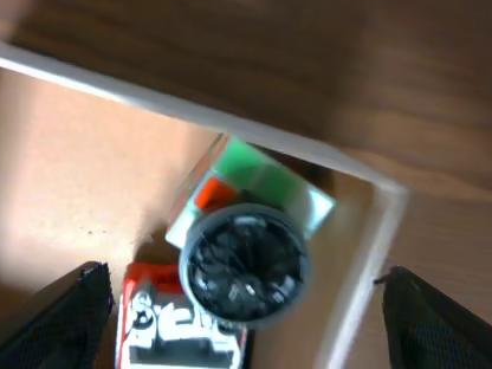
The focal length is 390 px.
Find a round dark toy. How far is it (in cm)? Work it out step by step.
Pixel: (245, 265)
Endpoints: (214, 210), (273, 317)
Span in pixels = √((273 − 214)² + (317 − 210)²) = 122 px
Actual span ≈ 5.0 cm
Depth = focal length × actual span ÷ span in pixels = 390 × 5.0 ÷ 122 = 16.0 cm
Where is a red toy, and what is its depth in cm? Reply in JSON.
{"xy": [177, 324], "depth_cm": 17.9}
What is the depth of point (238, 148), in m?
0.165
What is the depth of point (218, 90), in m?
0.221
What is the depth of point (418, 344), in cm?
7.8
